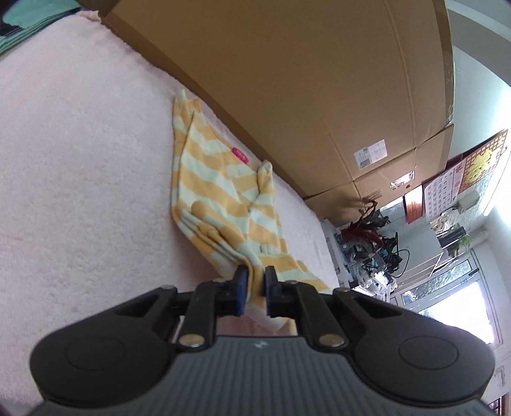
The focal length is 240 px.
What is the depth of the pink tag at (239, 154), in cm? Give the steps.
True size ≈ 4.1 cm
Endpoints: (232, 147), (248, 163)
Size in pixels = sqrt((248 - 232)^2 + (163 - 147)^2) = 23 px
Depth = focal length * true size / size in pixels = 240 * 4.1 / 23 = 42.8 cm
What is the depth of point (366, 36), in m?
0.297
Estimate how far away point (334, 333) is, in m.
0.062
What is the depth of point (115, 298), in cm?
13.6
